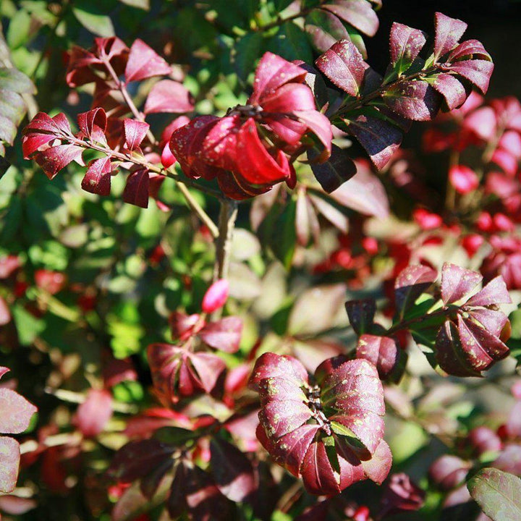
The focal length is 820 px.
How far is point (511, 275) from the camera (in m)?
0.449
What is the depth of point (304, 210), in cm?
43.7
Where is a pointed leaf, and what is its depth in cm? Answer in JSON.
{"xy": [231, 470], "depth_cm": 38.0}
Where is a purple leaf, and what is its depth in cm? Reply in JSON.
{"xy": [138, 459], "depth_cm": 38.8}
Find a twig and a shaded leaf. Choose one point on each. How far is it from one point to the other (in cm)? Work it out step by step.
Twig: pixel (154, 142), depth ≈ 36.5 cm
Shaded leaf: pixel (343, 66), depth ≈ 31.3 cm
Offset across the image ≈ 8.2 cm
Depth offset = 36.5 - 31.3 = 5.2 cm
Distance = √(offset across the image² + depth offset²) = √(8.2² + 5.2²) = 9.7 cm
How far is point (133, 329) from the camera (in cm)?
51.8
